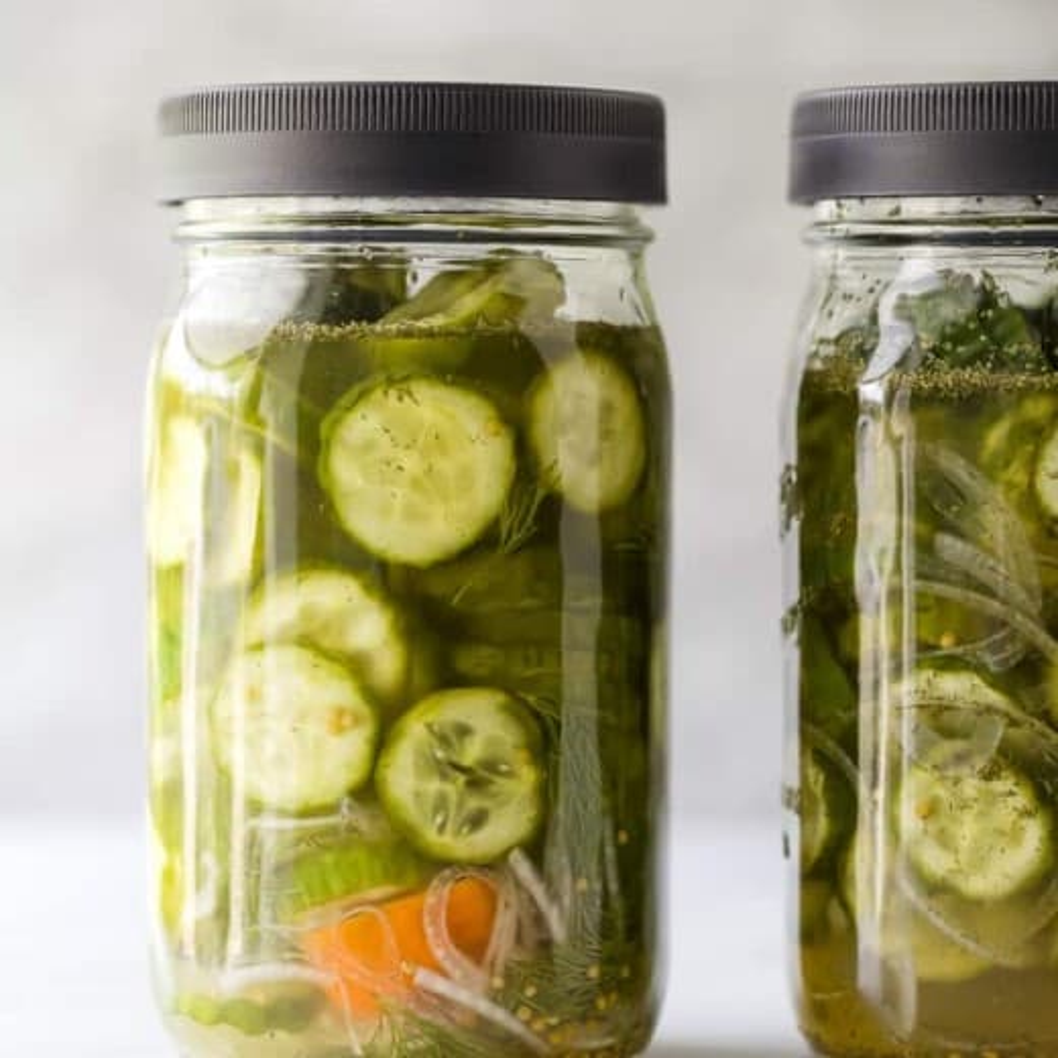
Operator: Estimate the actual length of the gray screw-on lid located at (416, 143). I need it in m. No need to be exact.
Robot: 0.09
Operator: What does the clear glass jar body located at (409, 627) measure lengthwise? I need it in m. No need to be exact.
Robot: 0.16
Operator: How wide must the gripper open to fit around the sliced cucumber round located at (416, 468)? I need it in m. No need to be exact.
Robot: 0.04
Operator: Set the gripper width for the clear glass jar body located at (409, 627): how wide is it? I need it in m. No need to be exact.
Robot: 0.10
